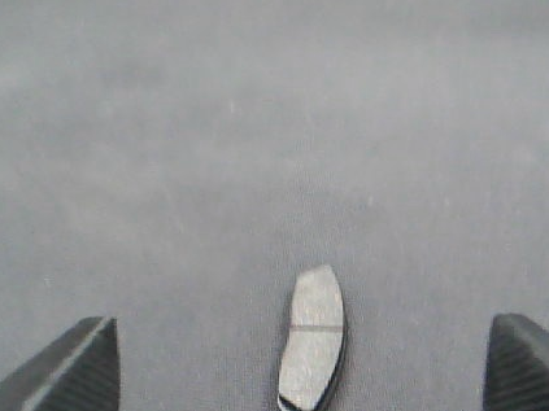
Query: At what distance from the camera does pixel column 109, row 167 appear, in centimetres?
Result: 55 centimetres.
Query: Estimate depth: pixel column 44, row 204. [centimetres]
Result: 53 centimetres.
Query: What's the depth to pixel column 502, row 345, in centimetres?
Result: 11 centimetres.
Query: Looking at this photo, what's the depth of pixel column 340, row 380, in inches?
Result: 15 inches.
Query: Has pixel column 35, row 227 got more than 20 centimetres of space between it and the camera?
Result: Yep.
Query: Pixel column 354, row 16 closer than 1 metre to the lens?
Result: Yep.
